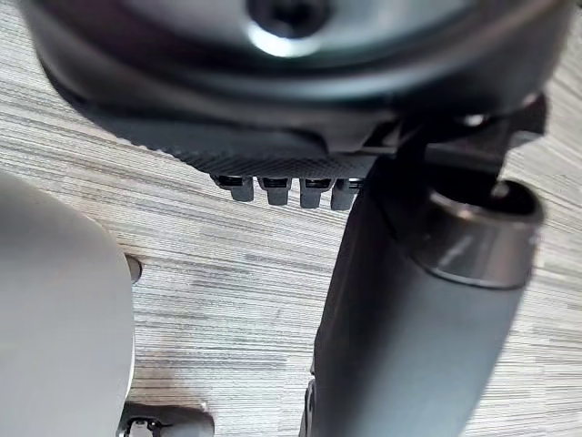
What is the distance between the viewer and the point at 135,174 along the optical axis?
518 mm

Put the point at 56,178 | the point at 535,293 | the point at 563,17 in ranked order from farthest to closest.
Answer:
the point at 535,293 > the point at 56,178 > the point at 563,17

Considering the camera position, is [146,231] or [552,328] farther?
[552,328]

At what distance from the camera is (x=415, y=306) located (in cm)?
4.6

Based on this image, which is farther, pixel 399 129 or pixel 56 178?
pixel 56 178

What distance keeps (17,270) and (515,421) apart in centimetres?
117.0

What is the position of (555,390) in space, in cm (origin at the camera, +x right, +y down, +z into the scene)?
(85.4, 52.3, 89.0)

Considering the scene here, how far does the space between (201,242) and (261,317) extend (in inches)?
7.92

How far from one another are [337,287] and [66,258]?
16.3 centimetres

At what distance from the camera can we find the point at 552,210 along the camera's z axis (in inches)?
38.79

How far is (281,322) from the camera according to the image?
592 mm

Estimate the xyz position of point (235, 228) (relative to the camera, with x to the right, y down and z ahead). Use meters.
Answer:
(-0.143, -0.011, 0.576)

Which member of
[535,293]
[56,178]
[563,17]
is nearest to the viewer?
[563,17]

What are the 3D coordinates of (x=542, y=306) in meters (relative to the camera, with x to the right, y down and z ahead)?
(0.812, 0.242, 0.905)

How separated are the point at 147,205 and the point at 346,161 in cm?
55.3

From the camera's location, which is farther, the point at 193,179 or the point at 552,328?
the point at 552,328

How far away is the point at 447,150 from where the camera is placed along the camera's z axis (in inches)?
1.87

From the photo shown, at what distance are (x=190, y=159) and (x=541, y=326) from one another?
1215mm

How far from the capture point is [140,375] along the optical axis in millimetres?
496

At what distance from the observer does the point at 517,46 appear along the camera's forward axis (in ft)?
0.133

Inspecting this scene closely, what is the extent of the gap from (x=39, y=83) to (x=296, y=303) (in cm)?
64.5

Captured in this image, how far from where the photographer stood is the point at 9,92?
0.462 m

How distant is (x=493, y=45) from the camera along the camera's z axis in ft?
0.130
